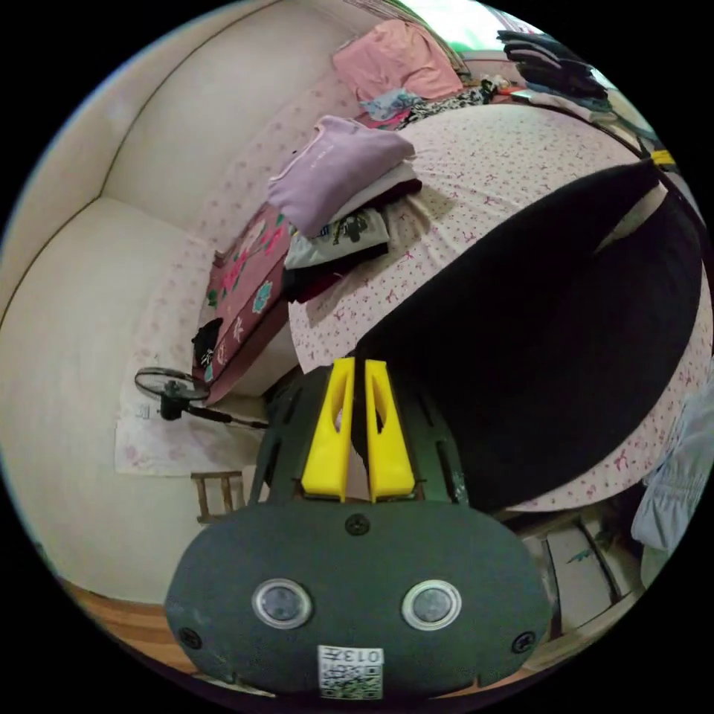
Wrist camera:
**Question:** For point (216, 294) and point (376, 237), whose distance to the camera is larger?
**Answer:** I'd go with point (216, 294).

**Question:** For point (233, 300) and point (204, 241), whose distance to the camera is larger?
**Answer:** I'd go with point (204, 241).

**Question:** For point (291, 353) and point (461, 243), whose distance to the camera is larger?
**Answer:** I'd go with point (291, 353).

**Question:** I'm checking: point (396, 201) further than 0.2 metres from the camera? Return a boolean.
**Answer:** true

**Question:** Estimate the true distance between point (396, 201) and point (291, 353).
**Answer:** approx 1.14 metres

